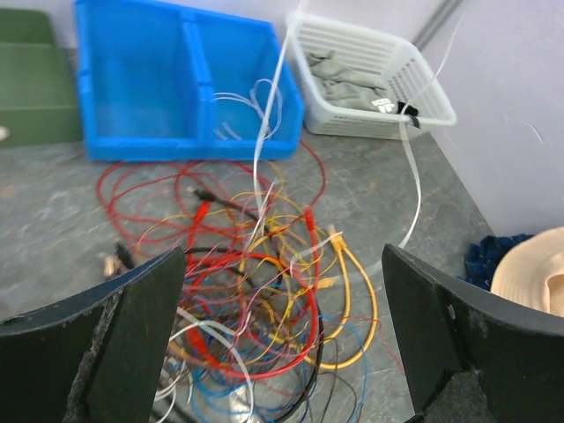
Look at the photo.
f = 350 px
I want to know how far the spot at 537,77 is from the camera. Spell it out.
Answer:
Twenty-seven inches
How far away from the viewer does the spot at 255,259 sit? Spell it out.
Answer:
Twenty inches
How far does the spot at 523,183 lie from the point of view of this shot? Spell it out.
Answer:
Twenty-nine inches
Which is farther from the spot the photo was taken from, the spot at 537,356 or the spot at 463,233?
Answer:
The spot at 463,233
